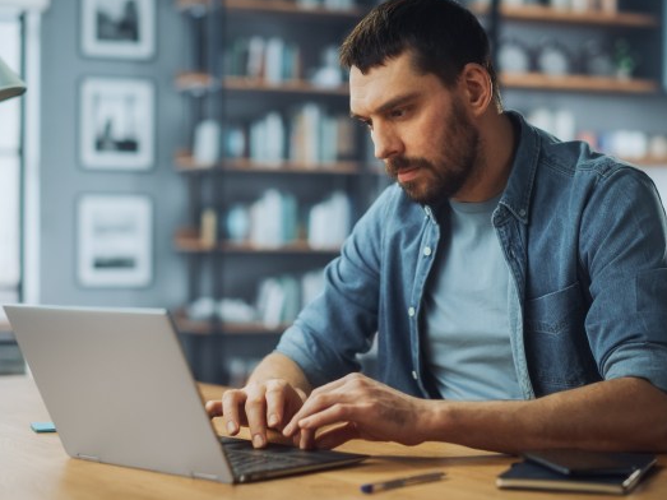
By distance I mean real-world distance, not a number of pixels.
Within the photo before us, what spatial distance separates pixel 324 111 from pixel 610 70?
5.53ft

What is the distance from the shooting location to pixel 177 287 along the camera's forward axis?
21.9 ft

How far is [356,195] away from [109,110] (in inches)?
56.6

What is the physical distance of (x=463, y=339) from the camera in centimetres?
215

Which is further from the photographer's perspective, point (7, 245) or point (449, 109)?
point (7, 245)

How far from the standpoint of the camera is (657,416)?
164cm

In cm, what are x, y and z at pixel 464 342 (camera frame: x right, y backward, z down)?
(24, -216, 17)

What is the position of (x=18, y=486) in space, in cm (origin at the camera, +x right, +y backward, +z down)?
(-39, -147, 29)

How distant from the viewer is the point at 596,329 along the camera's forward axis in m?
1.83

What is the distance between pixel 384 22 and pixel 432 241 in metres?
0.43

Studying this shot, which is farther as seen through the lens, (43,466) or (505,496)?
(43,466)

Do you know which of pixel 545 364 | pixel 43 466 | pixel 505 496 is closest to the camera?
pixel 505 496

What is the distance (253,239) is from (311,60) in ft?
3.69

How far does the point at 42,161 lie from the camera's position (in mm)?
6385

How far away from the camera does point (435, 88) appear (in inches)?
79.7

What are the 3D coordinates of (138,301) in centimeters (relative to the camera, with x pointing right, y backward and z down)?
(-106, -654, 28)

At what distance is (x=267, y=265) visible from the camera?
267 inches

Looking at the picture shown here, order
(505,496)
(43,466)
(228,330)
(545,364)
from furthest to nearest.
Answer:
(228,330) → (545,364) → (43,466) → (505,496)

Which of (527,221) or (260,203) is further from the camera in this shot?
(260,203)

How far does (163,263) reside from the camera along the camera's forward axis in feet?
21.8

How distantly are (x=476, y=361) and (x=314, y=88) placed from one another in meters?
4.38

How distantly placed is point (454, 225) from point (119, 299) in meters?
4.53

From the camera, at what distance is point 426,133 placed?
2020 mm
